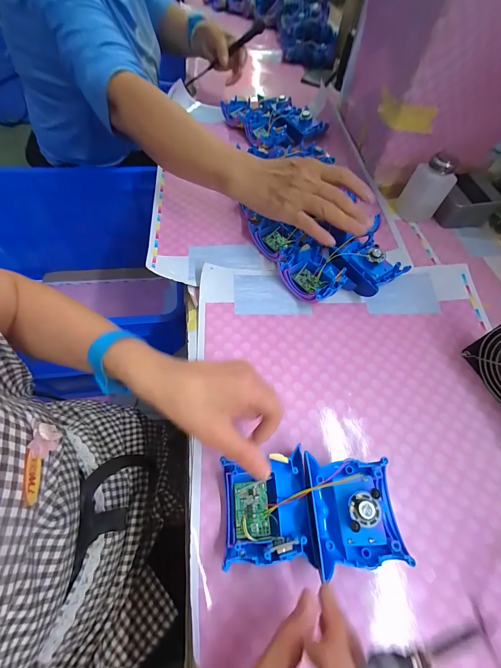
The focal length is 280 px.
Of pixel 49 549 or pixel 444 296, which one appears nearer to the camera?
pixel 49 549

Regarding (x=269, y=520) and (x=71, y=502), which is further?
(x=71, y=502)

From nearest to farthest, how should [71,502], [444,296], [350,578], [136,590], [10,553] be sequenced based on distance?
[10,553] < [350,578] < [71,502] < [136,590] < [444,296]

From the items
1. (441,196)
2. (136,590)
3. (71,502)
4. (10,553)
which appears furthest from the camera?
(441,196)

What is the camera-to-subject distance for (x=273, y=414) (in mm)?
247

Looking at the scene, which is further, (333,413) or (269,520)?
(333,413)

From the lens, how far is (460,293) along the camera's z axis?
42.1cm

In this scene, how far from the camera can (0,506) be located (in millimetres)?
175

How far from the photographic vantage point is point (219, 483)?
11.00 inches

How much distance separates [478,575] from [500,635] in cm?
3.9

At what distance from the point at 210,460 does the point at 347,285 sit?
0.297m

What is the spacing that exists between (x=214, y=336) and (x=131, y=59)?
1.443ft

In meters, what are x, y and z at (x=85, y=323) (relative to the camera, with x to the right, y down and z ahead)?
(-0.159, -0.010, 0.273)

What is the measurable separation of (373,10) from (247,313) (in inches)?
22.04

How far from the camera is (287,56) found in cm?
96.1

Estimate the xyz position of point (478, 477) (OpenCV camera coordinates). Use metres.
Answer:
(0.242, 0.153, 0.300)

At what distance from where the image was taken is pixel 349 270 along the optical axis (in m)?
0.404

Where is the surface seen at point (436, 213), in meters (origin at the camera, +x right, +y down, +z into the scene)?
(0.331, -0.214, 0.504)

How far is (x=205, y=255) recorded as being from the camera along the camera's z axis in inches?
17.19

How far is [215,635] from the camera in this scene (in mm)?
220

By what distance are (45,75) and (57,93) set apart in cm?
3.0

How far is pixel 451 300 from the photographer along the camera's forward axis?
1.375ft

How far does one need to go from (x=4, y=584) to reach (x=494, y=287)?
0.643 meters
